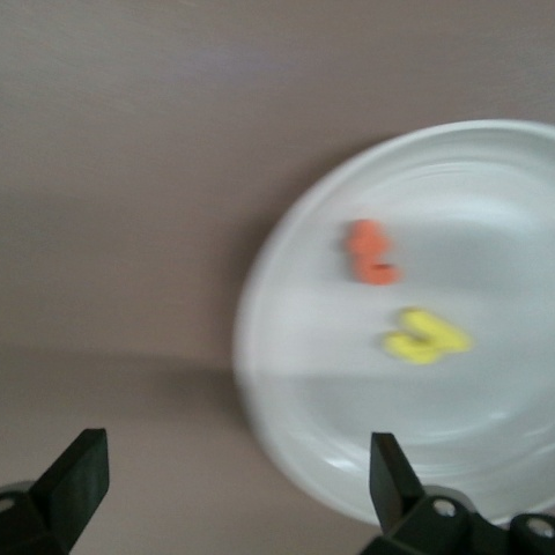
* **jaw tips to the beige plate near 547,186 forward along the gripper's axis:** 4.7 cm
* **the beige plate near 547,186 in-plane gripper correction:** 13.5 cm right, 9.7 cm up
